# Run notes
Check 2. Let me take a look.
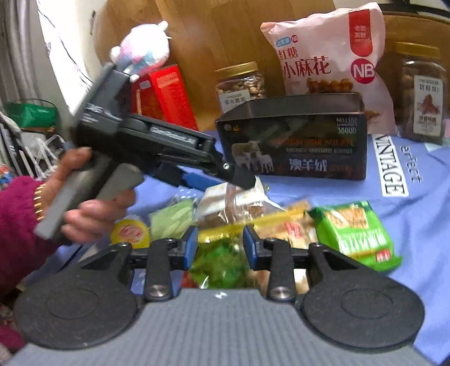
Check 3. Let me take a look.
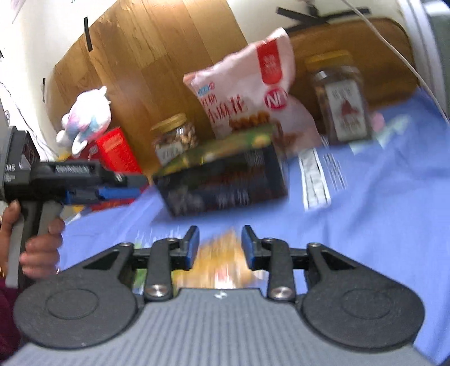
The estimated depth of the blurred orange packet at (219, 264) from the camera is 180mm.
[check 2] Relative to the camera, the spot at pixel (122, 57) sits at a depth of 382mm.
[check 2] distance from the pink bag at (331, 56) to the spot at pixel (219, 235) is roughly 319mm
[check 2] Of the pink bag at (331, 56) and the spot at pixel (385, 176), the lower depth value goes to the spot at pixel (385, 176).
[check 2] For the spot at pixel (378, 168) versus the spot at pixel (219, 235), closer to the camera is the spot at pixel (219, 235).
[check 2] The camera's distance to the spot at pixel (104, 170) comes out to 170mm.
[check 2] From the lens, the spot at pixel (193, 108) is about 549mm away.
